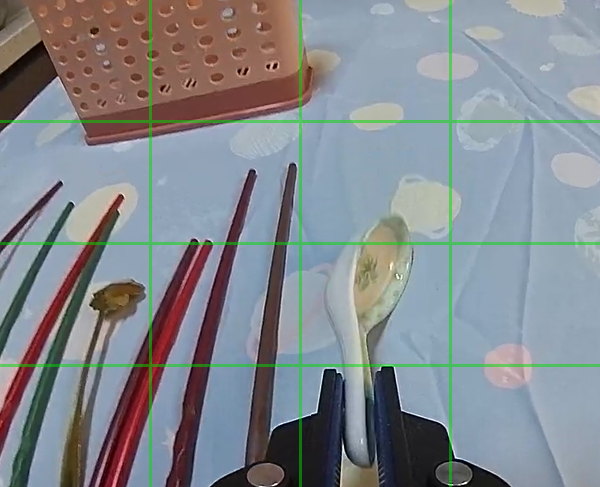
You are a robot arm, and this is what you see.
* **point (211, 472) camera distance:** 15 centimeters
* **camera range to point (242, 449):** 16 centimeters
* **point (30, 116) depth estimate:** 43 centimeters
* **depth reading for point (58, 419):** 18 centimeters
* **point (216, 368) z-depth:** 18 centimeters
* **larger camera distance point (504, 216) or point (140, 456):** point (504, 216)
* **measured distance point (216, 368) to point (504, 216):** 15 centimeters
